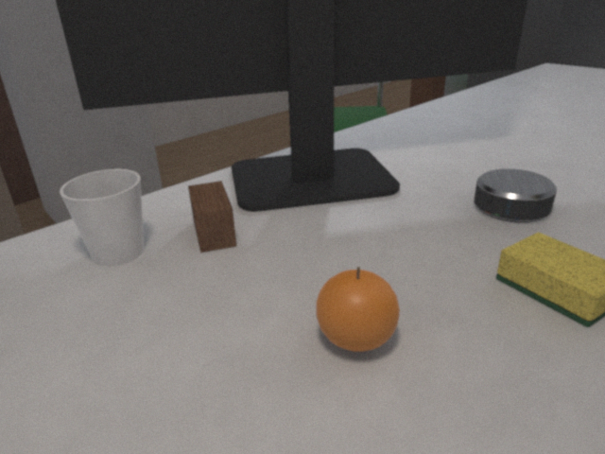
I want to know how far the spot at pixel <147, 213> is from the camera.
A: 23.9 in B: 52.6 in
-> A
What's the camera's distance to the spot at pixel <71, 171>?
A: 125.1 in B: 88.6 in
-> B
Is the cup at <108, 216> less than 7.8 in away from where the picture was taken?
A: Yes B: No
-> B
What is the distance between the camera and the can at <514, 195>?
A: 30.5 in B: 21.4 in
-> B
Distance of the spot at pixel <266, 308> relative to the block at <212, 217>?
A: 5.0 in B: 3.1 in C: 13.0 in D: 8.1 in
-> A
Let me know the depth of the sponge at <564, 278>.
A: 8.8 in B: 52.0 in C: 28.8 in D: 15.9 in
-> D
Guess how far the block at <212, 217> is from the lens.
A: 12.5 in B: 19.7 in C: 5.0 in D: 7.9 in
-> B
